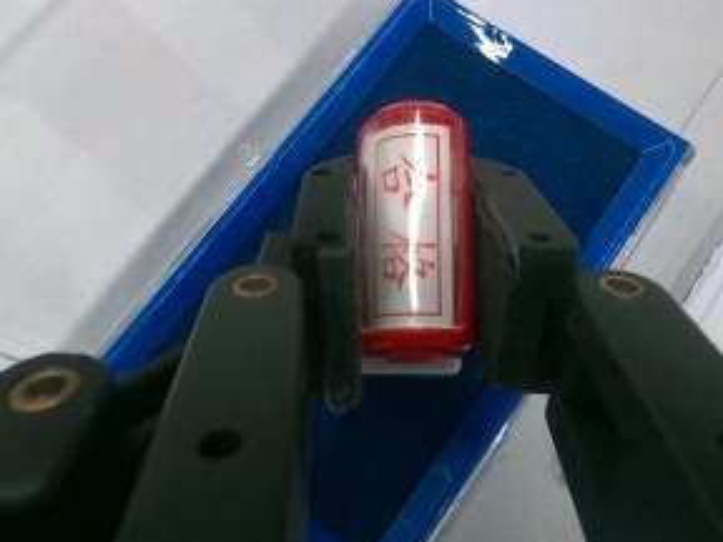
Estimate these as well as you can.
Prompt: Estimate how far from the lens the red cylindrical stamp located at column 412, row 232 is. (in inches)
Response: 3.7 inches.

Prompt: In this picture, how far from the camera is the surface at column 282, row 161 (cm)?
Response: 13.5 centimeters.

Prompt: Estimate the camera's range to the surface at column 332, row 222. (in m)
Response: 0.089 meters.

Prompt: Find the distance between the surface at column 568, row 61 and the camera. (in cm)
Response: 15.5 centimeters.

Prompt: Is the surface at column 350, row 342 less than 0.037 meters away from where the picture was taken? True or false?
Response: False.

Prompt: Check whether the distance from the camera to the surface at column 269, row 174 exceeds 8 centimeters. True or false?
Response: True.

